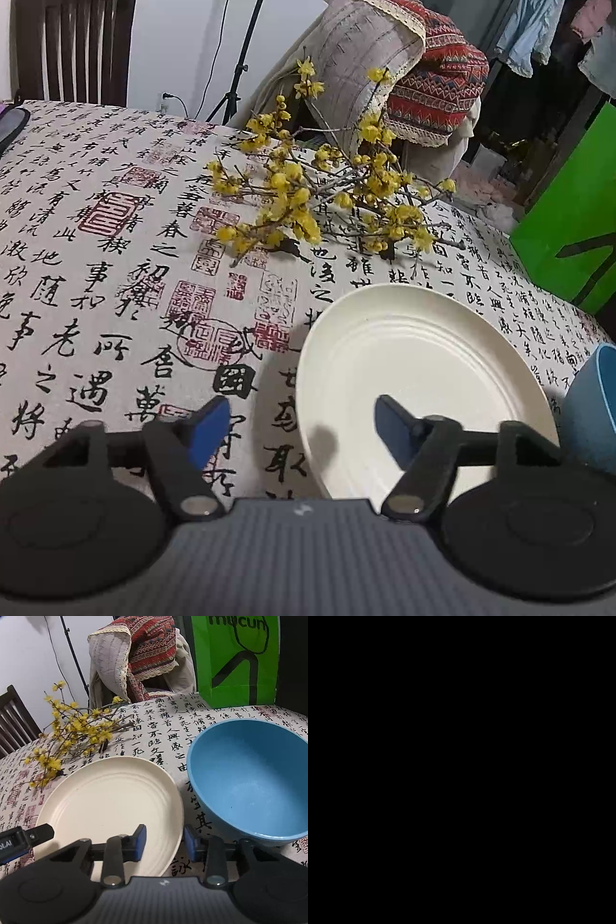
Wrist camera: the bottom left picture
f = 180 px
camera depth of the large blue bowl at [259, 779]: 0.20 m
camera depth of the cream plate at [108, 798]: 0.24 m
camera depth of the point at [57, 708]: 0.28 m
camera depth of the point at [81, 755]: 0.34 m
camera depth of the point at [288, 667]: 0.26 m
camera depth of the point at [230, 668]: 0.30 m
